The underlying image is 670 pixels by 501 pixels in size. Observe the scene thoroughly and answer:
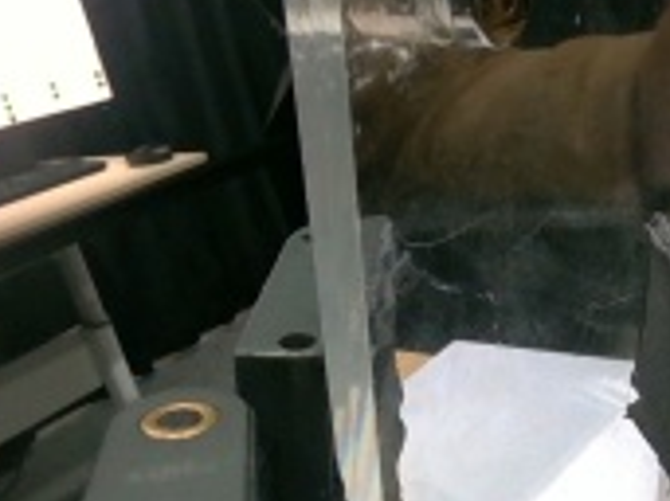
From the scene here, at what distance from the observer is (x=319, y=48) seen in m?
0.07

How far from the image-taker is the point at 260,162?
1.60m

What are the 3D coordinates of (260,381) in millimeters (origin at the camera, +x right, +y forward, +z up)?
(-7, 85, -13)

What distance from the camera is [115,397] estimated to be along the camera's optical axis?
1979mm

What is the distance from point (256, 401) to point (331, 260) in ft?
0.06

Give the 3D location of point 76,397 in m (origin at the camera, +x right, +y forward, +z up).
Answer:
(-0.575, 2.003, -0.337)

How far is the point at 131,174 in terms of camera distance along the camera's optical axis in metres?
1.64

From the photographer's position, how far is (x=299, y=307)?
0.09 m

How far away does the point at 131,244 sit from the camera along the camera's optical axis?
2.49 m

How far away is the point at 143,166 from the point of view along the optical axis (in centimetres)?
169.6

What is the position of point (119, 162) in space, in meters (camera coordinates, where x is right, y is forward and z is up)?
(-0.422, 1.808, 0.172)

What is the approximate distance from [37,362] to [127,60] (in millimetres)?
933

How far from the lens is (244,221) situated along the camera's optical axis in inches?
109.21

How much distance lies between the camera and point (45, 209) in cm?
150.5

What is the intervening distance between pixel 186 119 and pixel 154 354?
2.276 feet

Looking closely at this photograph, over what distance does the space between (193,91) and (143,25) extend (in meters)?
0.23
